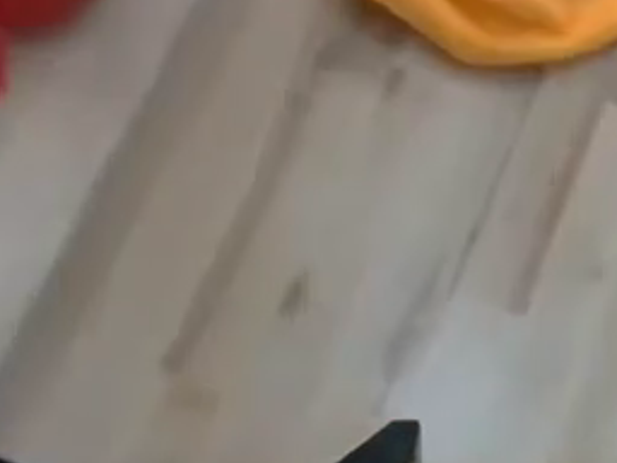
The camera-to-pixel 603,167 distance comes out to 486 mm.
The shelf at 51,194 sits 320 mm from the camera.
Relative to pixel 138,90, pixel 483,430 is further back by 118 mm.
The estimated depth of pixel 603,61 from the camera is 501 mm.
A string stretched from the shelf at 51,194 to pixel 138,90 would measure 52 mm.
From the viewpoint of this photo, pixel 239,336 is 456 mm away.
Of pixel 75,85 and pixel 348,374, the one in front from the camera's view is pixel 75,85.
